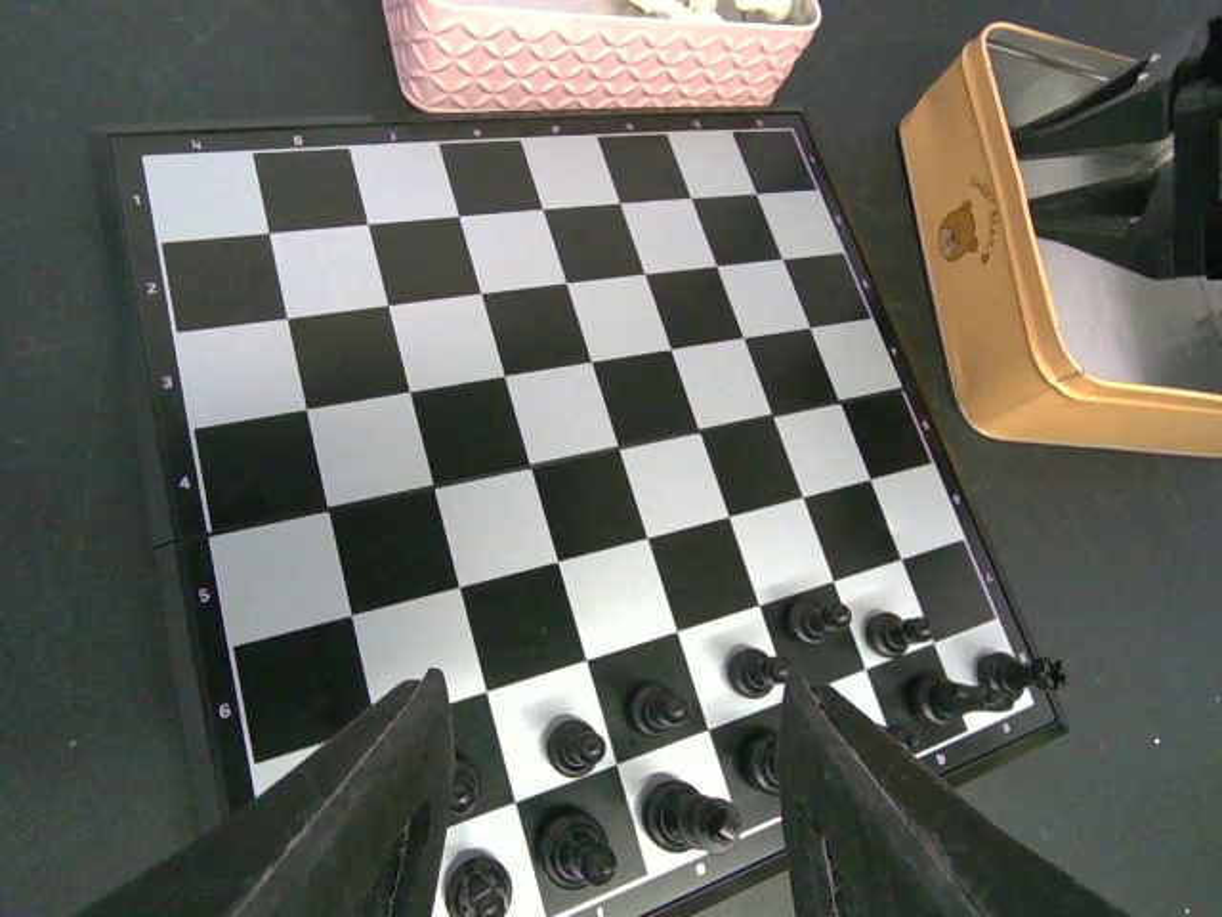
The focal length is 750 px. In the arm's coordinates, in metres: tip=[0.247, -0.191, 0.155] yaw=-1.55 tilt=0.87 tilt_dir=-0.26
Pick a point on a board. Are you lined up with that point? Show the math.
Board: pixel (520, 405)
Spot straight below the gripper: (476, 741)
Gap right in the picture ≈ 0.006 m
Gap up in the picture ≈ 0.105 m
Picture right, in the arm's axes = (cos(yaw), sin(yaw)) = (cos(-1.55), sin(-1.55)) = (0.021, -1.000)
Picture up, in the arm's axes = (-sin(yaw), cos(yaw)) = (1.000, 0.021)
Move = gap right * picture right + gap up * picture up = 0.006 * (0.021, -1.000) + 0.105 * (1.000, 0.021) = (0.105, -0.004) m
Goal = tip + move = (0.247, -0.191) + (0.105, -0.004) = (0.352, -0.195) m
Length of the move = sqrt(0.105^2 + (-0.004)^2) = 0.105 m
Lined up (within 0.02 m)? 0.105 >= 0.02, so no
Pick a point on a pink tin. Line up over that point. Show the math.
Pink tin: pixel (464, 58)
Spot straight below the gripper: (476, 741)
Gap right in the picture ≈ -0.025 m
Gap up in the picture ≈ 0.234 m
Picture right, in the arm's axes = (cos(yaw), sin(yaw)) = (cos(-1.55), sin(-1.55)) = (0.021, -1.000)
Picture up, in the arm's axes = (-sin(yaw), cos(yaw)) = (1.000, 0.021)
Move = gap right * picture right + gap up * picture up = -0.025 * (0.021, -1.000) + 0.234 * (1.000, 0.021) = (0.233, 0.030) m
Goal = tip + move = (0.247, -0.191) + (0.233, 0.030) = (0.480, -0.161) m
Length of the move = sqrt(0.233^2 + 0.030^2) = 0.235 m
Lined up before the move (within 0.02 m)? 0.235 >= 0.02, so no
